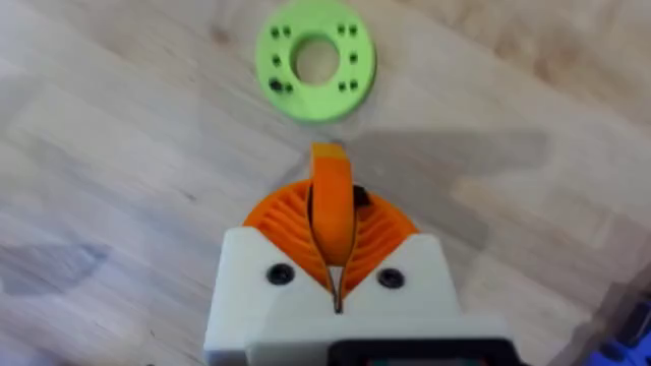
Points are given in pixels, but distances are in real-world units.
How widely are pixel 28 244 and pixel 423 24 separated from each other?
0.377 metres

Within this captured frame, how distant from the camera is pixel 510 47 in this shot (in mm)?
284

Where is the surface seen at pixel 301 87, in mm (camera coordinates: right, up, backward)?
(-21, 67, -277)

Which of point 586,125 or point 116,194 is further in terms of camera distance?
point 116,194

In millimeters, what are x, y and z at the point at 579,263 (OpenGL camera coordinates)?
(201, -69, -299)

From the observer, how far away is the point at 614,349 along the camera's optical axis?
10.93 inches

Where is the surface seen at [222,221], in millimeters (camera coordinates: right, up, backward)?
(-90, -36, -310)

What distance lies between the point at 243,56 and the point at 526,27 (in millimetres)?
218

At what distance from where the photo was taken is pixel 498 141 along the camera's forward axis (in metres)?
0.293

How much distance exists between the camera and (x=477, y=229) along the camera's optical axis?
0.300 meters

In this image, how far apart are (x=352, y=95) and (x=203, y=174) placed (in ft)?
0.452

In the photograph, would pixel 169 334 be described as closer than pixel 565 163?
No

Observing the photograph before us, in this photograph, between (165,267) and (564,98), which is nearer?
(564,98)

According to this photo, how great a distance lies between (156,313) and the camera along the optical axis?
0.321 m

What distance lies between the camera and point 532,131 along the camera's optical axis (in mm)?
290

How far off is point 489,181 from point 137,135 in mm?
288

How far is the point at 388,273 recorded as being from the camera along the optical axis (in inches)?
5.48

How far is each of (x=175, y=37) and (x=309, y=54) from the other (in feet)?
0.354

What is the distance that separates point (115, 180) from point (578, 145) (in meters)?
0.375

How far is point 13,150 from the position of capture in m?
0.312

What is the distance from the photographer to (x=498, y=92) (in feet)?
0.945
